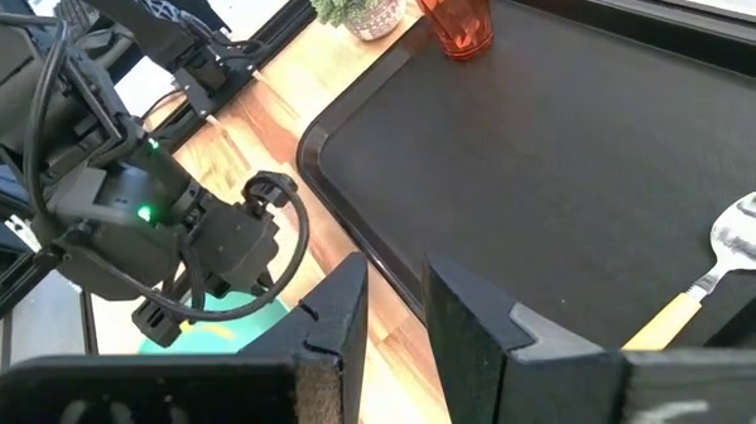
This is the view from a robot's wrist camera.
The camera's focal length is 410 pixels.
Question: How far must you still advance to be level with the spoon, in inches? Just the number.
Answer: 6.4

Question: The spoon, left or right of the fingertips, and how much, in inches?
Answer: right 9.8

